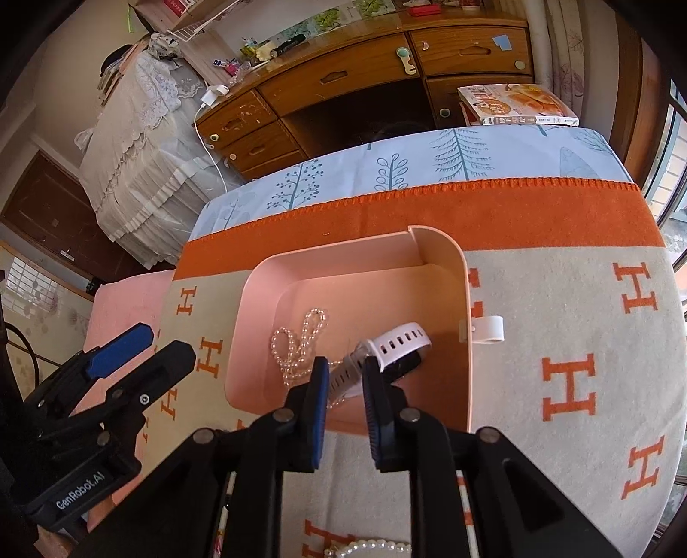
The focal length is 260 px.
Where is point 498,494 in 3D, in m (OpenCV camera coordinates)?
(0.036, 0.047, 0.040)

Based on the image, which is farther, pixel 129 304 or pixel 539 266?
pixel 129 304

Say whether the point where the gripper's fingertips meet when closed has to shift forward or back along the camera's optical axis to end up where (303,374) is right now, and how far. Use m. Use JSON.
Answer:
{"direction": "forward", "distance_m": 0.079}

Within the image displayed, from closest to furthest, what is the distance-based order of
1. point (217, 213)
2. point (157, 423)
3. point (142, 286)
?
point (157, 423), point (217, 213), point (142, 286)

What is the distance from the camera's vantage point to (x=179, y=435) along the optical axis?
0.252 metres

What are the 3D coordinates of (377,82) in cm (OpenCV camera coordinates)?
(9.5, -62.3, 57.5)

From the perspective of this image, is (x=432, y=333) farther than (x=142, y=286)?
No

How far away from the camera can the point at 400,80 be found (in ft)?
1.817

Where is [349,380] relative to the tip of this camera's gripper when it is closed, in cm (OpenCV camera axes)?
(0.2, 0.9, 0.9)

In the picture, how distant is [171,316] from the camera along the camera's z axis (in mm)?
346

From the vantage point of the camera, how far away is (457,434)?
0.069 meters

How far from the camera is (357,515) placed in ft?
0.482

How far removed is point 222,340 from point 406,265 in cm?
21.4

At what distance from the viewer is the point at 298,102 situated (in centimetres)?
67.8

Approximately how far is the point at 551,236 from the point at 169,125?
1.305 meters

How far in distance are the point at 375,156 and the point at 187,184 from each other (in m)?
1.060

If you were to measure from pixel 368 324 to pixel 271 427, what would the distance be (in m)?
0.141

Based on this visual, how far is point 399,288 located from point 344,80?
73.7 cm

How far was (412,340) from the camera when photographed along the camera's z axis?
0.139 meters

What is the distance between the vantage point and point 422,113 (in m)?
0.758

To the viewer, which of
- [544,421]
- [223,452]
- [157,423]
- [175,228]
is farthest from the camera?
[175,228]

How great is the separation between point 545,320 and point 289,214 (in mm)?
284

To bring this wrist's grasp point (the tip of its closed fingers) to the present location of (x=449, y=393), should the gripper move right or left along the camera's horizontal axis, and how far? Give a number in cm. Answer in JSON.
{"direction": "right", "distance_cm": 6.9}

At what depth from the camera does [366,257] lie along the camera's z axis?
20.2 cm

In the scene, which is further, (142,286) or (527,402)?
(142,286)

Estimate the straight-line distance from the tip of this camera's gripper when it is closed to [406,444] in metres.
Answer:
0.063

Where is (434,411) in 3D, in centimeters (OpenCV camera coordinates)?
(6.1, 7.8, 15.8)
